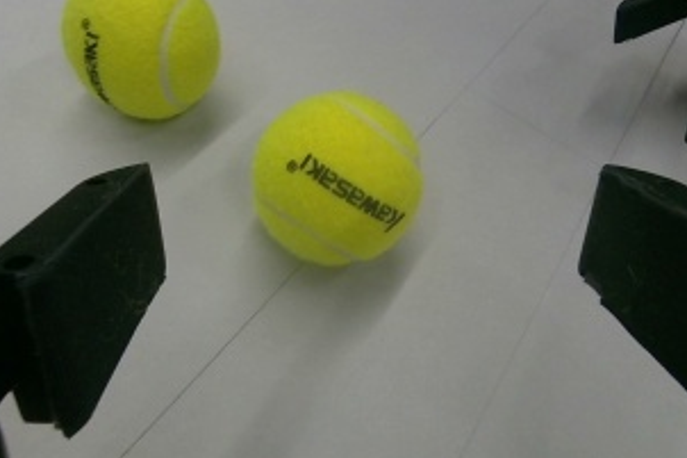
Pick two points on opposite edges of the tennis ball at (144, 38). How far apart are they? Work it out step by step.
Real size ≈ 6.3 cm
Endpoints: (62, 38), (219, 38)
Size in the image = 219 - 62 = 157 px
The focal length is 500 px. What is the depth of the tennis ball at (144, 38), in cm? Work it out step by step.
Depth = focal length × real size / size in the image = 500 × 6.3 / 157 = 20.1 cm
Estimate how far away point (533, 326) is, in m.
0.212
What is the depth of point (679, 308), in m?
0.075
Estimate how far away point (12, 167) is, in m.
0.210
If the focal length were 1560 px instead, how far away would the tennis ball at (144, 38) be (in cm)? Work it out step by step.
Depth = focal length × real size / size in the image = 1560 × 6.3 / 157 = 62.6 cm
